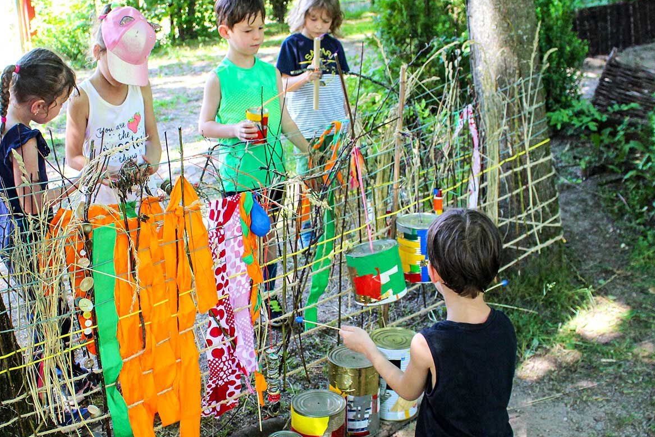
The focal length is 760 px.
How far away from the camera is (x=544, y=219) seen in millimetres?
4593

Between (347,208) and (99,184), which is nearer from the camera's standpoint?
(99,184)

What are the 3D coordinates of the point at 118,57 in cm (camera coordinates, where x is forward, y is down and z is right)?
(304, -66, -85)

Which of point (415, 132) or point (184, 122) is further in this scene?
point (184, 122)

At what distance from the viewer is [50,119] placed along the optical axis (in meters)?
2.93

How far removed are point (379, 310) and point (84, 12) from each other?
10.4 metres

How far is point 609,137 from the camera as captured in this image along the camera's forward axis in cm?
579

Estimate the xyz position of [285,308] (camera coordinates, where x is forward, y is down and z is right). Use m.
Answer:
(3.16, 0.38, -0.18)

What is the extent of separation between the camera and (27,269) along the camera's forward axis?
7.78 feet

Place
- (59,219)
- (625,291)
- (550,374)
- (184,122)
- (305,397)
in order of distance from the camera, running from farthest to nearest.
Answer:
1. (184,122)
2. (625,291)
3. (550,374)
4. (305,397)
5. (59,219)

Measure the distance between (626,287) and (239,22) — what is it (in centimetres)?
278

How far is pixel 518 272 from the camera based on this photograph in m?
4.46

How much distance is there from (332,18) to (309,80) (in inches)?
18.9

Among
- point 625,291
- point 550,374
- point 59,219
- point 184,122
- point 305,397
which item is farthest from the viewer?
point 184,122

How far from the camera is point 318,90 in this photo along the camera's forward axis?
4.08 m

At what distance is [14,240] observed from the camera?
239 cm

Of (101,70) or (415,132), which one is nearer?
(101,70)

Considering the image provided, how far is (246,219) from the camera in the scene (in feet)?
9.38

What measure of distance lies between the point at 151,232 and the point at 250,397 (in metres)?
1.24

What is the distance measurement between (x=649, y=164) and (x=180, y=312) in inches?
151

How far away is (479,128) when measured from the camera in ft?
14.2

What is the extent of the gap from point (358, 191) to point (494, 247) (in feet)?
3.44

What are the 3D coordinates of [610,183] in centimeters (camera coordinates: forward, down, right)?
(558, -25, 200)
